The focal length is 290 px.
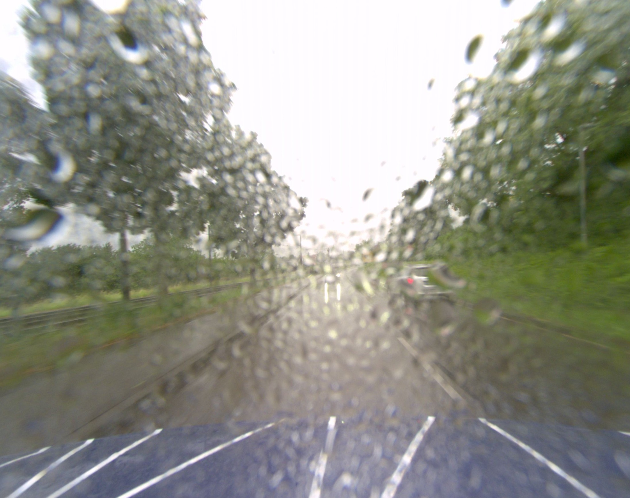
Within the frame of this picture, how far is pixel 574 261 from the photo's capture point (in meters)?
9.28

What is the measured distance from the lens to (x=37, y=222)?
191 feet

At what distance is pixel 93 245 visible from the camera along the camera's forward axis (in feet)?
171

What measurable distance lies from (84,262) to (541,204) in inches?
2204

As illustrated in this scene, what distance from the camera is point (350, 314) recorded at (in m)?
10.2

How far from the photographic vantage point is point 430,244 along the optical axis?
139ft

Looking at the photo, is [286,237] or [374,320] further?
[286,237]

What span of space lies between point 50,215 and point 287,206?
38.8 feet

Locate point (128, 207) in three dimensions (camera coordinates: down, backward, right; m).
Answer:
(-1.13, -8.76, -5.25)

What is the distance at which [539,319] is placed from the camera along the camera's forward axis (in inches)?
284

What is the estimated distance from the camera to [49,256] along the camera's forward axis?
48.1m

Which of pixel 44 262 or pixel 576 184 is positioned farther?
pixel 44 262

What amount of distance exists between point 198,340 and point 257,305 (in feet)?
18.5

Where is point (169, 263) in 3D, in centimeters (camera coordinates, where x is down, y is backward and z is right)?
(343, -6777, -3234)

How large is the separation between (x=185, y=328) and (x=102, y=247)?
54.8 meters

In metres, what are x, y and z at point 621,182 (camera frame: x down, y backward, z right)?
(-3.81, -15.91, 17.68)

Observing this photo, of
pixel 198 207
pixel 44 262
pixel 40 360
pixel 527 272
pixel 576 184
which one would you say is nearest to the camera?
pixel 40 360

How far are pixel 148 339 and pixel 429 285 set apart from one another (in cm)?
709

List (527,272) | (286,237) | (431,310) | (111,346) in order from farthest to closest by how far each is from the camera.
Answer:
(286,237), (527,272), (431,310), (111,346)

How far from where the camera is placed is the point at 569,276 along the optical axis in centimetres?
853

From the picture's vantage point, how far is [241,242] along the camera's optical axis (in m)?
18.6

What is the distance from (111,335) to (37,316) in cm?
1393

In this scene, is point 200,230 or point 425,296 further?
point 200,230
